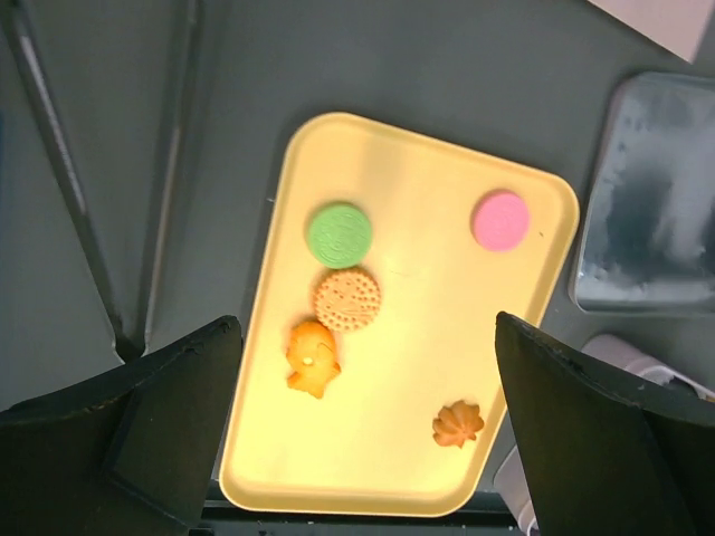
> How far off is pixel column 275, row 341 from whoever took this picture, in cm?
31.4 cm.
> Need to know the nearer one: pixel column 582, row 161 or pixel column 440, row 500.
Pixel column 582, row 161.
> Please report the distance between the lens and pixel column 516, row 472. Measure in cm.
38.4 cm.
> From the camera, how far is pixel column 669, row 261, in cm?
37.3 cm.
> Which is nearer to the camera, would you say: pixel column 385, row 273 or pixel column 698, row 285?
Pixel column 385, row 273.
